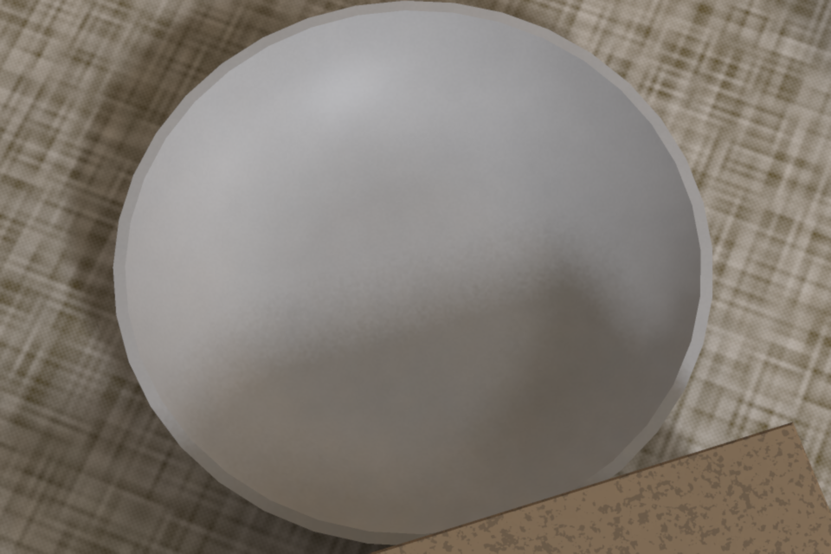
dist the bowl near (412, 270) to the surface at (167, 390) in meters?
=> 0.076
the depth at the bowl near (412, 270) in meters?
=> 0.581
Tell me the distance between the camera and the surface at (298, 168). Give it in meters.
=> 0.590
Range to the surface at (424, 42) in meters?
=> 0.589
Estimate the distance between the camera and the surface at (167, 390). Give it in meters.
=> 0.545
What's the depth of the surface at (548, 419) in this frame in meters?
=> 0.560
